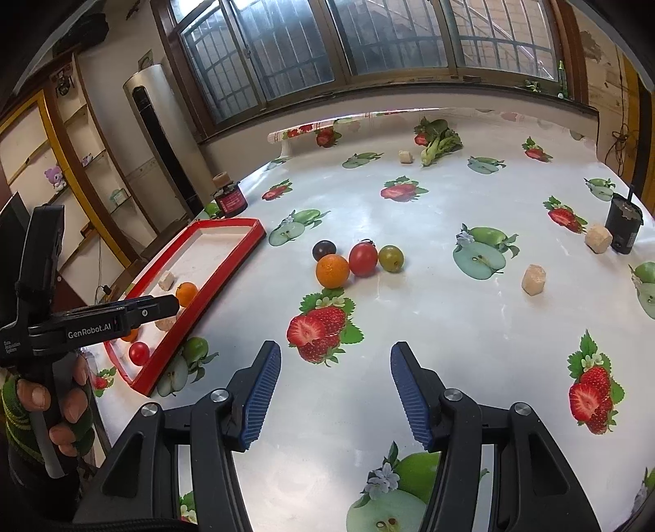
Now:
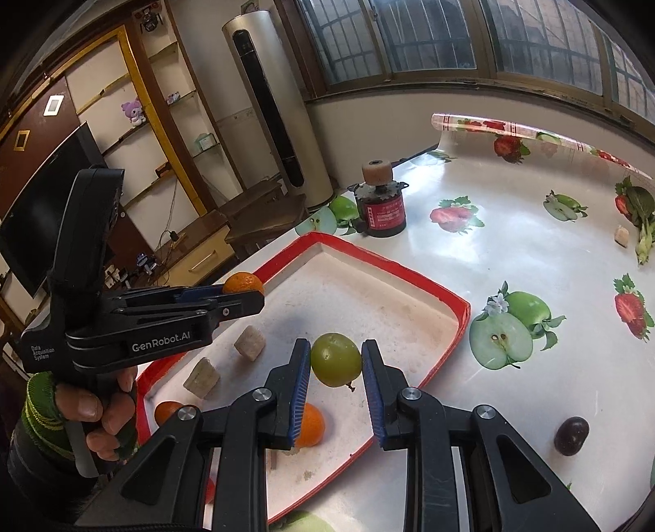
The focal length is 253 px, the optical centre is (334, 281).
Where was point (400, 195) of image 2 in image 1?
[237, 189]
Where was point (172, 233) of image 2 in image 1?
[105, 288]
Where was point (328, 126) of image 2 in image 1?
[220, 161]
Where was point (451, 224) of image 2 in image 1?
[273, 196]
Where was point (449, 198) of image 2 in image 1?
[276, 184]
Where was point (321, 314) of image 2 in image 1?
[200, 258]
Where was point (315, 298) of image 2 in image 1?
[197, 253]
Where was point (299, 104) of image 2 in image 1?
[193, 147]
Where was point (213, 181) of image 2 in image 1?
[131, 233]
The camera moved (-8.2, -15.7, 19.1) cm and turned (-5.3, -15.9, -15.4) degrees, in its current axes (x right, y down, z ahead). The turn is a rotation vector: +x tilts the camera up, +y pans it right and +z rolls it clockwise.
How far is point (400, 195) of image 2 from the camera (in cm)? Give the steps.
In image 1: (237, 189)
Lens distortion: too large to triangulate
Depth by eye ~ 27.6 cm
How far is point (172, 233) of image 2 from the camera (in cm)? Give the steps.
In image 1: (105, 288)
Lens distortion: too large to triangulate
Depth by eye ~ 153.9 cm
